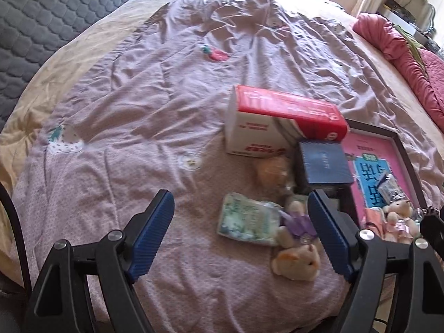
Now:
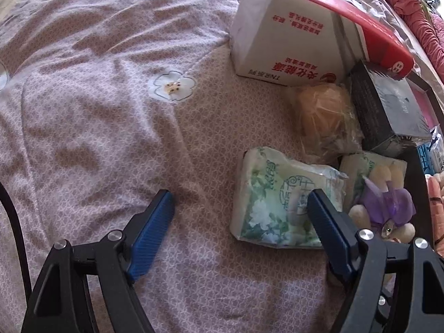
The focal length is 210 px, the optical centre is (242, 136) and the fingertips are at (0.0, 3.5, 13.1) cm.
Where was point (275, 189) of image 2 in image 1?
[238, 212]
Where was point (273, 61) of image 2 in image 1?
[244, 146]
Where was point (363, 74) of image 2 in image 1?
[299, 148]
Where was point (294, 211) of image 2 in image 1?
[248, 223]
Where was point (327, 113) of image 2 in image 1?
[269, 174]
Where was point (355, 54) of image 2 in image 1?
[294, 136]
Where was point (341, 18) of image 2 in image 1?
[278, 119]
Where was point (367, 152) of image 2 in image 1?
[297, 194]
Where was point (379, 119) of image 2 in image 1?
[304, 175]
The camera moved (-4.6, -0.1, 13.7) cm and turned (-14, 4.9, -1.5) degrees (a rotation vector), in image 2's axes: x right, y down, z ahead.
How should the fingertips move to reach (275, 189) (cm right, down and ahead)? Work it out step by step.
Same point in image 1: (238, 212)
Lens distortion: small
Corrected for the turn = (238, 212) rotated by (14, -4.9, 1.5) degrees = (219, 158)
Shift in x = 219 - 275 = -56 px
Pixels from centre = 219 - 242 = -23 px
Depth = (focal length × move right - pixels from centre × move ahead) / shift = (210 × (-4.6) - (-23) × 13.7) / (-56) = (-966 - (-315.1)) / (-56) = -650.9 / (-56) = 11.6 cm
Right of the camera = (x - centre x) × depth / focal length = (275 - 242) × 11.6 / 210 = 1.8 cm
Down from the camera = (y - centre y) × depth / focal length = (189 - 136) × 11.6 / 210 = 2.9 cm
Offset = (right, down, depth) - fingertips = (1.8, 2.9, 11.6) - (0.0, 3.5, 13.1) = (1.8, -0.6, -1.5) cm
Between the fingers? yes
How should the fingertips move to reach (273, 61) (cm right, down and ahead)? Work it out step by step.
Same point in image 1: (244, 146)
Lens distortion: small
Corrected for the turn = (244, 146) rotated by (14, -4.9, 1.5) degrees = (226, 94)
Shift in x = 226 - 273 = -47 px
Pixels from centre = 226 - 242 = -16 px
Depth = (focal length × move right - pixels from centre × move ahead) / shift = (210 × (-4.6) - (-16) × 13.7) / (-47) = (-966 - (-219.2)) / (-47) = -746.8 / (-47) = 15.9 cm
Right of the camera ≈ 2.5 cm
Down from the camera ≈ -6.0 cm
Offset = (right, down, depth) - fingertips = (2.5, -6.0, 15.9) - (0.0, 3.5, 13.1) = (2.5, -9.5, 2.8) cm
Between the fingers? no
